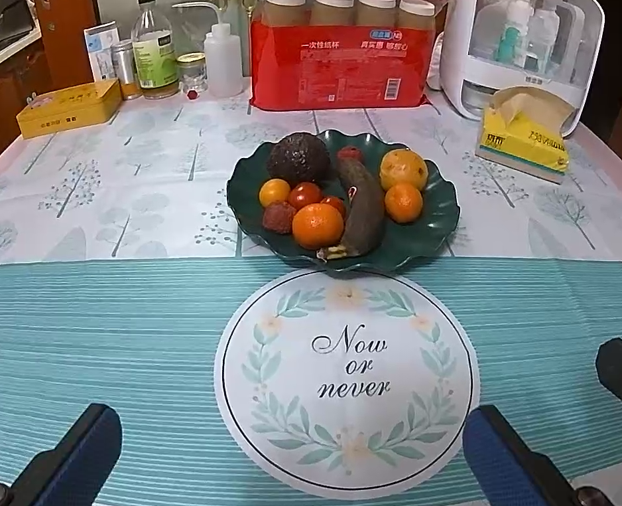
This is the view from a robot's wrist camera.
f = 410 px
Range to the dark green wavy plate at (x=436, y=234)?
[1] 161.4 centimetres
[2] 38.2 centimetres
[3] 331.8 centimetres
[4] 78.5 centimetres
2
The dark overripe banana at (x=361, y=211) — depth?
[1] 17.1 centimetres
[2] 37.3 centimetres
2
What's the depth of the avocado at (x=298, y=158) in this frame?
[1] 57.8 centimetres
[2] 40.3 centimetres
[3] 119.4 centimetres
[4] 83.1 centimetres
2
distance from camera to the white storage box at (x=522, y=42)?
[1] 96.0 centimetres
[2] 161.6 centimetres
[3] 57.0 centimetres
3
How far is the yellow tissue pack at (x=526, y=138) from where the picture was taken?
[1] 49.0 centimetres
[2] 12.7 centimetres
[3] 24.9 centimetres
1
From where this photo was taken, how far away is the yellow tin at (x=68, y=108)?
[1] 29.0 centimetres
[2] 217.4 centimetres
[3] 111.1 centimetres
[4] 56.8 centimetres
4
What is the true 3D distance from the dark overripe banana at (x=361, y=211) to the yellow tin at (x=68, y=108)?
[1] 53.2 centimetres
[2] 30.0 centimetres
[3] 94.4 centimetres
1
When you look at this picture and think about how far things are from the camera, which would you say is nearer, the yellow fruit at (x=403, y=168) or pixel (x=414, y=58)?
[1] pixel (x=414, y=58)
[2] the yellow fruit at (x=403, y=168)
2
